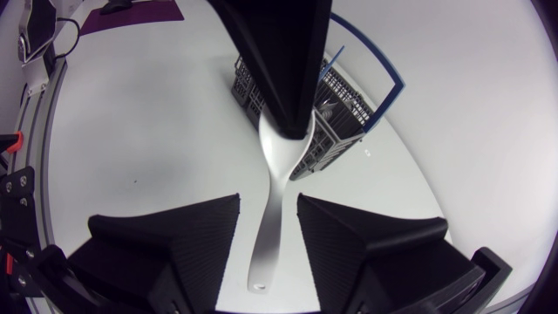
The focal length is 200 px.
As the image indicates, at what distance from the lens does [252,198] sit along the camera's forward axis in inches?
10.45

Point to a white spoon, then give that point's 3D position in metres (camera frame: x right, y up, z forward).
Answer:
(278,161), at (0.005, -0.009, 0.127)

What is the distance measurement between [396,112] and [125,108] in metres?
0.760

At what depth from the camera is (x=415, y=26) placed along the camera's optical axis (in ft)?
1.422

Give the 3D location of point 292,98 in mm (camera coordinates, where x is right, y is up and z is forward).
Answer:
(11, 24, 95)

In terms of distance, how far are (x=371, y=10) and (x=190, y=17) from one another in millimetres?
639

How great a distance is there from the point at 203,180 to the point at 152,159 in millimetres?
79

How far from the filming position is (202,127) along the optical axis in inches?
11.67

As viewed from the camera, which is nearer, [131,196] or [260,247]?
[260,247]

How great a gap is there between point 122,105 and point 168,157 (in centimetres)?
13.1

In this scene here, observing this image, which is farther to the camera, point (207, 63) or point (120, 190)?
point (207, 63)

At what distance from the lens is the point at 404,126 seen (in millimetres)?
580

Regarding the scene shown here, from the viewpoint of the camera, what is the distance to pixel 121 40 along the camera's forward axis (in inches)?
13.00

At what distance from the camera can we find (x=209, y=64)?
39.3cm

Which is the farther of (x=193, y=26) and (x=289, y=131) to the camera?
(x=193, y=26)

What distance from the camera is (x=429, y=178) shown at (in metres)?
0.533

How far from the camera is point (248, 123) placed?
34.0 centimetres

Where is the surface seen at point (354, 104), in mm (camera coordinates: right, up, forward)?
(151, 77, 331)
